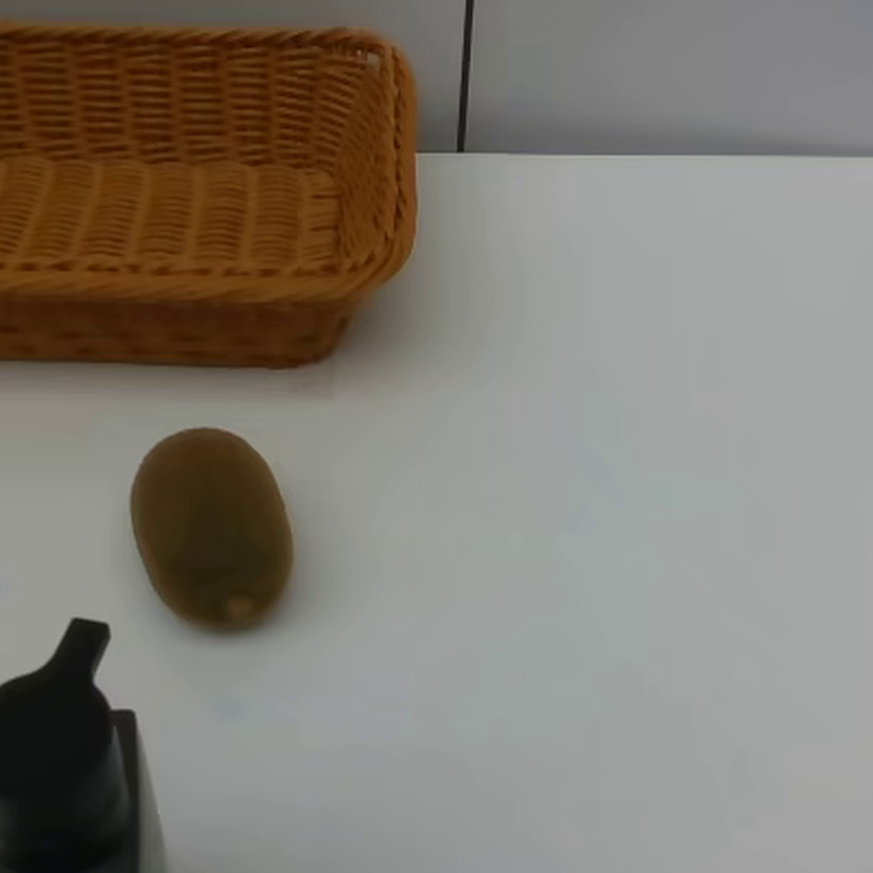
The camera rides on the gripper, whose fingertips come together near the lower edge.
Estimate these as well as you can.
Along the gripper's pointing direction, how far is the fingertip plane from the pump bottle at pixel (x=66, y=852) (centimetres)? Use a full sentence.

The forward distance from the fingertips along the gripper's axis to the pump bottle at pixel (x=66, y=852) is 12.9 cm.

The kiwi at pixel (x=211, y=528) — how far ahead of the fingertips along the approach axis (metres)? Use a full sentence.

Looking down the gripper's axis, the fingertips are behind the kiwi at pixel (x=211, y=528) by 0.310 m.

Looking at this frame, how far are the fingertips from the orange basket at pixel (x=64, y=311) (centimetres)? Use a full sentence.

The distance separating the orange basket at pixel (x=64, y=311) from the fingertips is 43.4 cm.

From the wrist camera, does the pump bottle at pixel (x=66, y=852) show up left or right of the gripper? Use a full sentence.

To line up with the pump bottle at pixel (x=66, y=852), the gripper must shift left.

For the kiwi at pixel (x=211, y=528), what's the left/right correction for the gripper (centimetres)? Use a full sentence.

The sideways correction needed to align the end effector with the kiwi at pixel (x=211, y=528) is 5.5 cm left.

